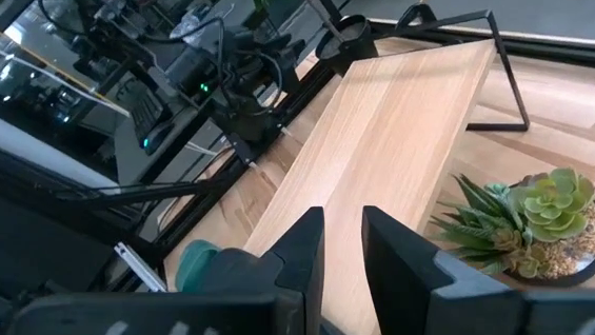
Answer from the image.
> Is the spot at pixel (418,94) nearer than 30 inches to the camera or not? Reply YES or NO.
YES
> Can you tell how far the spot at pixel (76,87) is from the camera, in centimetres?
approximately 335.4 centimetres
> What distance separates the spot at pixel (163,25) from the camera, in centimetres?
approximately 60.1 centimetres
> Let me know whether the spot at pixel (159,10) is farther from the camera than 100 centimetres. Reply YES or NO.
NO
